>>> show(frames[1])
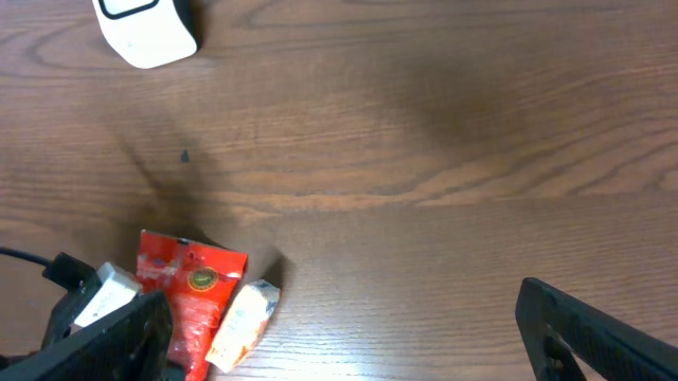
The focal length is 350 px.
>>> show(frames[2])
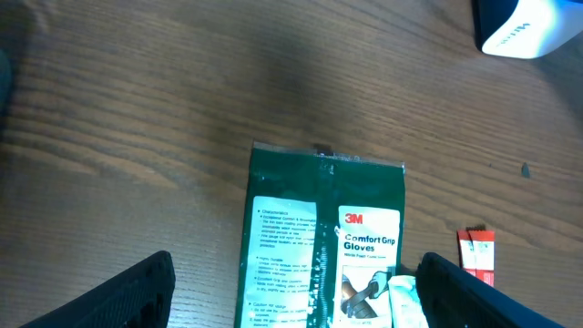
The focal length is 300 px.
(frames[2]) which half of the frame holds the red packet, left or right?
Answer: Right.
